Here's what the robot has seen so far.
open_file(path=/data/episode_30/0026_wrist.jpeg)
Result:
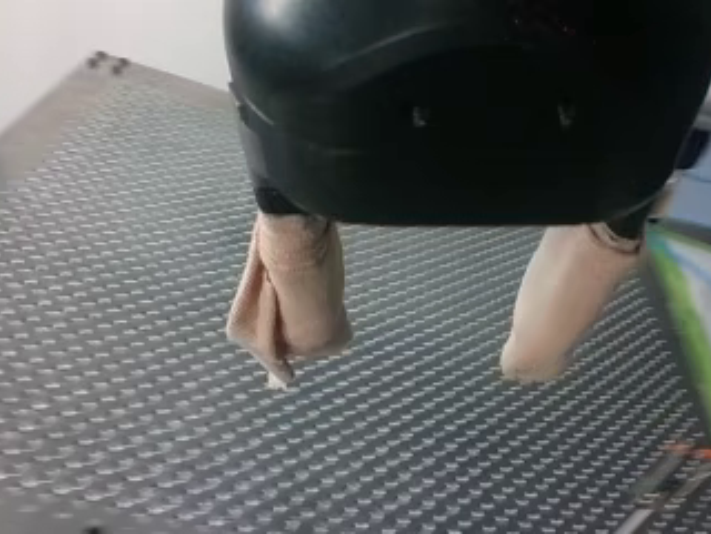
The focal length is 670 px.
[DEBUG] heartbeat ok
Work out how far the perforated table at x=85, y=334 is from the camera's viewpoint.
55.1 cm

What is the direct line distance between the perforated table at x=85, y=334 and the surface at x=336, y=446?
21.8 cm

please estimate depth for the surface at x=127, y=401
51.1 cm

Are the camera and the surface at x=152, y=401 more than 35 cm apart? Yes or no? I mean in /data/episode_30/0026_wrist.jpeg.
yes

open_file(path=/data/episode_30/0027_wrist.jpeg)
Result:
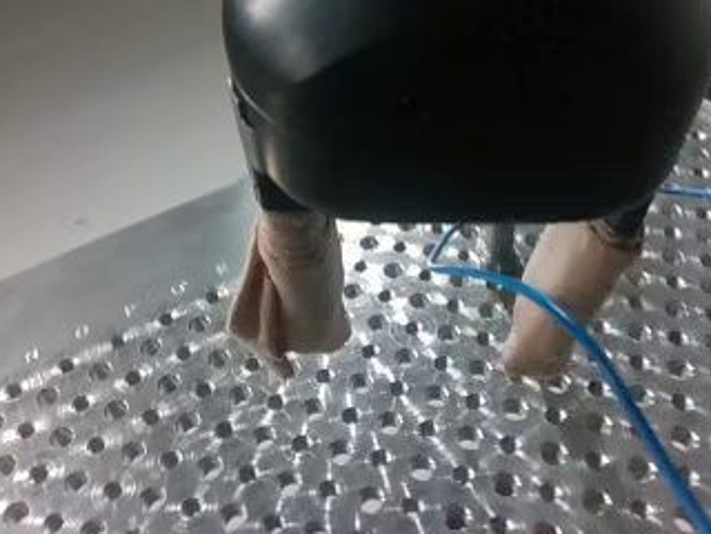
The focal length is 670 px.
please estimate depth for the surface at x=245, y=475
23.0 cm

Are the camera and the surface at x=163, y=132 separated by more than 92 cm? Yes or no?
no

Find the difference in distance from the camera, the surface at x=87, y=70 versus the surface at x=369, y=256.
12.4 cm

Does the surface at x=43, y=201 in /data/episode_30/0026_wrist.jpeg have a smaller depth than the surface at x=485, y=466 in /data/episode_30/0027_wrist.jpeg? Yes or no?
no

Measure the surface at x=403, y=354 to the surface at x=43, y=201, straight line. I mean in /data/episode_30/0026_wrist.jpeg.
37.2 cm

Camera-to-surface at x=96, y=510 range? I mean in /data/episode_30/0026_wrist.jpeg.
43.9 cm

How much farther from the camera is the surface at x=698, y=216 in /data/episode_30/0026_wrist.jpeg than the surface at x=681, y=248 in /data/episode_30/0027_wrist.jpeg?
74.6 cm

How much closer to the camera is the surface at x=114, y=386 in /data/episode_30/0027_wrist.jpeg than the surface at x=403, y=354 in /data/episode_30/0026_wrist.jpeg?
37.4 cm

